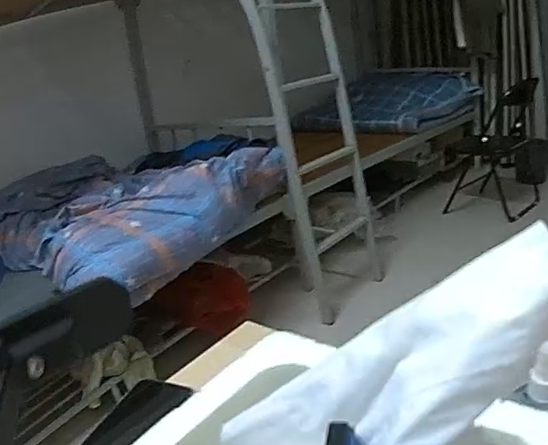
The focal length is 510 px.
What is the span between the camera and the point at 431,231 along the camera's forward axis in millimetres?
2514

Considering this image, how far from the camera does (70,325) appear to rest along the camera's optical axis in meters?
0.124

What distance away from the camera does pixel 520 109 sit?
2.686 metres

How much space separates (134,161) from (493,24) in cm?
240.1

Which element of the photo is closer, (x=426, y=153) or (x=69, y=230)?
(x=69, y=230)

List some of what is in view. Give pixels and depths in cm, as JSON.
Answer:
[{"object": "white cloth", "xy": [458, 350], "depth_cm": 9.6}]

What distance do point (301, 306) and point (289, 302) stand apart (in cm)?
6.8

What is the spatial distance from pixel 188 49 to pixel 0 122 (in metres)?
1.123

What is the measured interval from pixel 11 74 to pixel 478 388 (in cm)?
244.0

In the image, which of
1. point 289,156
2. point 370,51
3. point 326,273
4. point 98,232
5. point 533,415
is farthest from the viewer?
point 370,51

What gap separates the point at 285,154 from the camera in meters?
1.743

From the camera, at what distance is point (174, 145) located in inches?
98.80

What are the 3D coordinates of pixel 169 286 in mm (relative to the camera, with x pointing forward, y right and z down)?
(1900, -405, 233)

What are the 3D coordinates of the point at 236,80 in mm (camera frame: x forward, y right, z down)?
(2975, -247, -860)

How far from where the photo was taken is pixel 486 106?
330.7 centimetres

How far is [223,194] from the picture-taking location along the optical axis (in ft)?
5.109

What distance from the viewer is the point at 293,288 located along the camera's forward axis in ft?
7.336

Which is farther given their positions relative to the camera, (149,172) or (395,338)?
(149,172)
